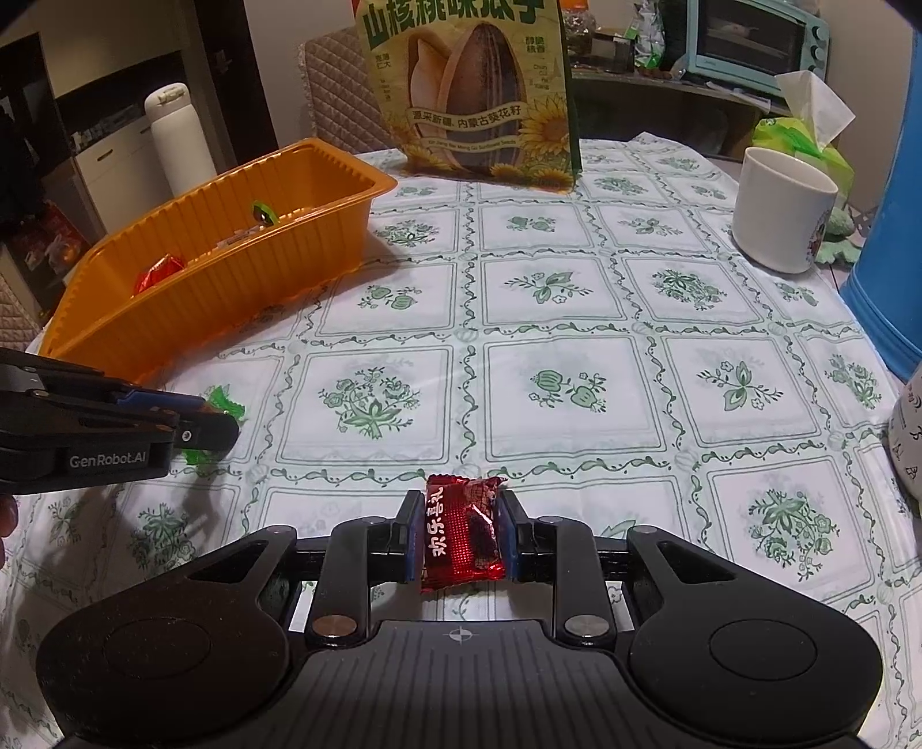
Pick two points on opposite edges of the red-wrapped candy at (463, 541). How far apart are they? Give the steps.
True size ~ 3.7 cm
Opposite edges: (463, 477), (463, 583)
Apparent size = 583 - 477 = 106 px
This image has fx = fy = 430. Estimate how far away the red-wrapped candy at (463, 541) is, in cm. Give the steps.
Distance from the camera = focal length * true size / apparent size = 430 * 3.7 / 106 = 15.0 cm
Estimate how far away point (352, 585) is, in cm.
6.8
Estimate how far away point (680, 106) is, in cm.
94.9
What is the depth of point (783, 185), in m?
0.213
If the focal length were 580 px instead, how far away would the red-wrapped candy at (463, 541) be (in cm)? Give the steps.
Distance from the camera = focal length * true size / apparent size = 580 * 3.7 / 106 = 20.2 cm
